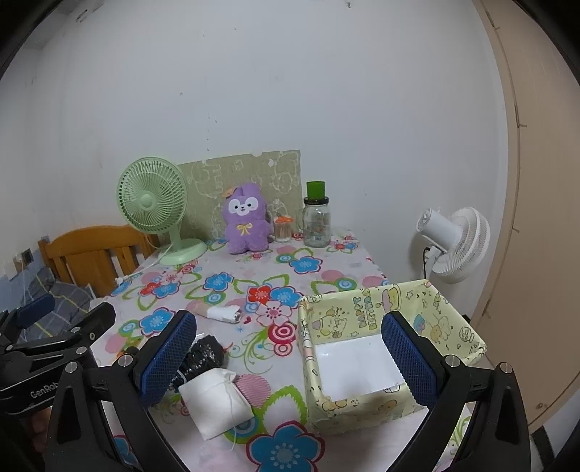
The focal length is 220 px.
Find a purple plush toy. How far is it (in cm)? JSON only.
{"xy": [248, 230], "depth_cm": 63.8}
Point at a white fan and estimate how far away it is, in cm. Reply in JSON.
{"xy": [460, 238], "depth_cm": 59.6}
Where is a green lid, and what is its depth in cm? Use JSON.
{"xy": [315, 189], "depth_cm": 60.1}
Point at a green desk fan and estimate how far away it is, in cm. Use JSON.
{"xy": [152, 194], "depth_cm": 48.6}
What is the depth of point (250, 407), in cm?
23.0
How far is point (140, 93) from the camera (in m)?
0.54
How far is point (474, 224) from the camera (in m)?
0.54
